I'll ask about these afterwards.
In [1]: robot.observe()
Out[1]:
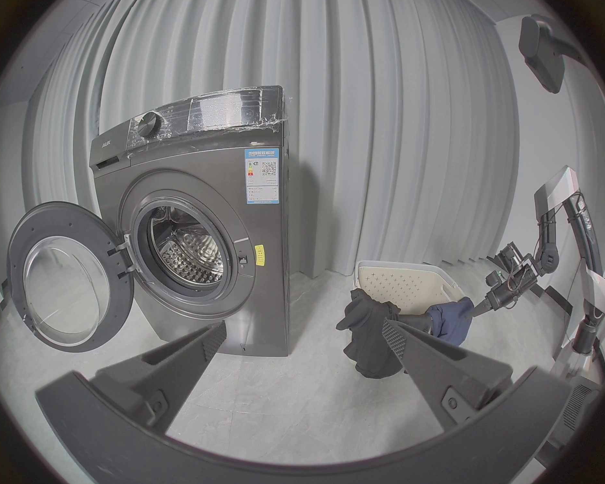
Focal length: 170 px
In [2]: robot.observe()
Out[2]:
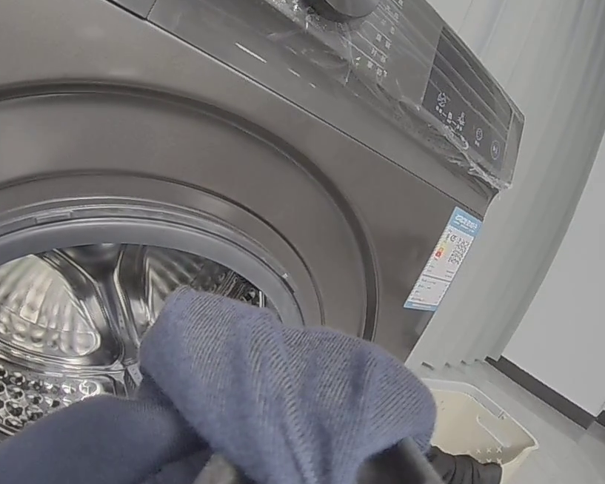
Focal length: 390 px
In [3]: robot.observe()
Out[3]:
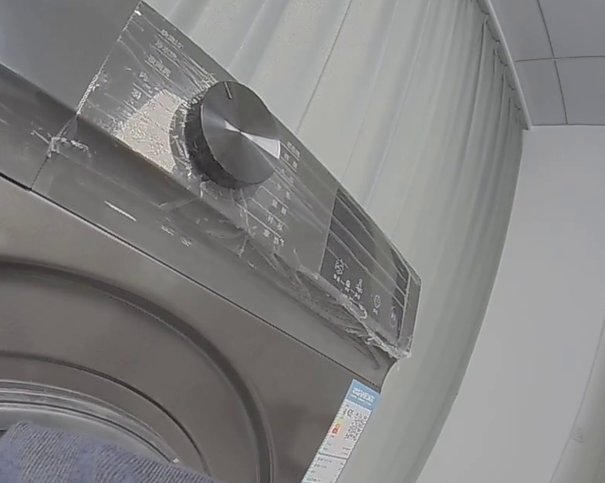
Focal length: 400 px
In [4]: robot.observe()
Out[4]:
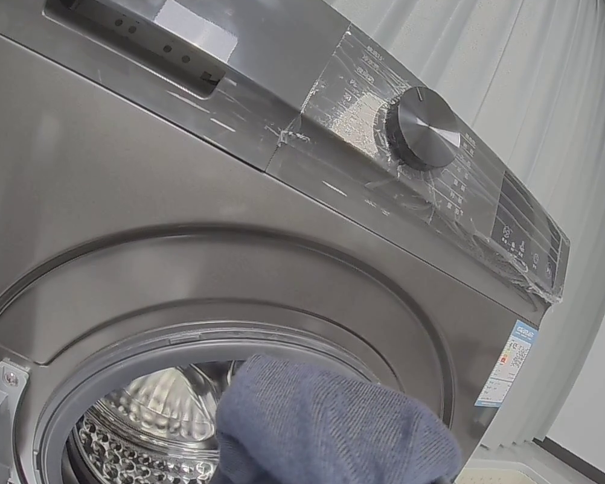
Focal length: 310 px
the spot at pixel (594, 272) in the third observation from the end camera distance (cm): 192.4
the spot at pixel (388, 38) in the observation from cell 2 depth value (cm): 22.7
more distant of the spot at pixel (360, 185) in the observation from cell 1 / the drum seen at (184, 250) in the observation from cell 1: spot at pixel (360, 185) in the observation from cell 1
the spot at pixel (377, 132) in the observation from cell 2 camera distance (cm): 25.9
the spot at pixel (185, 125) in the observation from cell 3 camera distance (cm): 20.0
